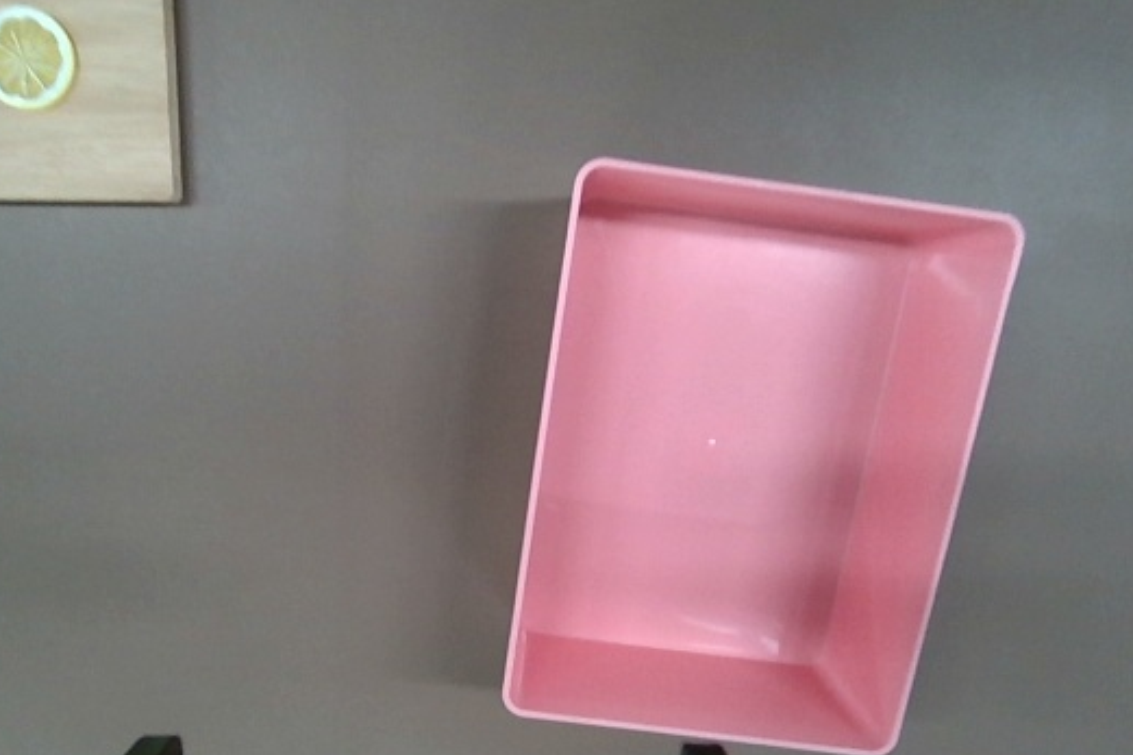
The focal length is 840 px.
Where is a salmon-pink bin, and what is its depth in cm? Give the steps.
Location: (773, 360)
Edges: (541, 433), (960, 493)
Apparent size = sqrt((960 - 541)^2 + (493 - 433)^2) = 423 px
True size ≈ 25.2 cm
Distance from the camera = focal length * true size / apparent size = 840 * 25.2 / 423 = 50.0 cm
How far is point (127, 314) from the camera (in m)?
0.56
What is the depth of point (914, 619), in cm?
49.5
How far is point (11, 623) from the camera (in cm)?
60.2
